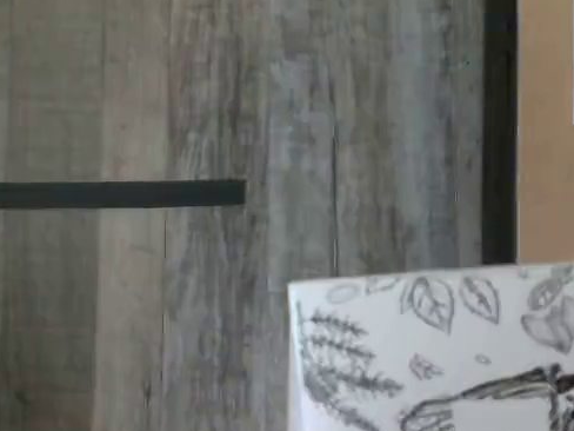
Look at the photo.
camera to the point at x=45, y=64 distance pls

The point at x=45, y=64 sits 51.3 centimetres from the camera.

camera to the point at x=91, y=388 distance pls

The point at x=91, y=388 sits 48.1 centimetres from the camera.

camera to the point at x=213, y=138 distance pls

The point at x=213, y=138 sits 50.6 centimetres from the camera.

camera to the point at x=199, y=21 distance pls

The point at x=199, y=21 sits 51.7 centimetres from the camera.

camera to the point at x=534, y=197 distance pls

The point at x=534, y=197 sits 42.9 centimetres from the camera.

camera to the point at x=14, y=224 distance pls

The point at x=14, y=224 sits 49.7 centimetres from the camera.

